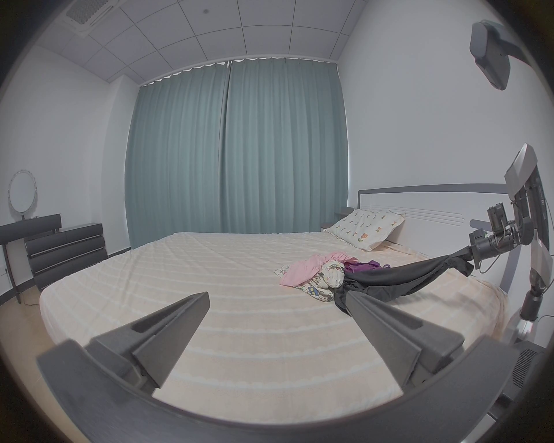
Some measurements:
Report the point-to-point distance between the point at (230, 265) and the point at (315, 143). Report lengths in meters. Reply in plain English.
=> About 1.73 meters apart.
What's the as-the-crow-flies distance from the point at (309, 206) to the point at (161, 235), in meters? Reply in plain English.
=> 2.14 meters
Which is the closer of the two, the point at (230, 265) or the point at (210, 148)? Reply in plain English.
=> The point at (230, 265).
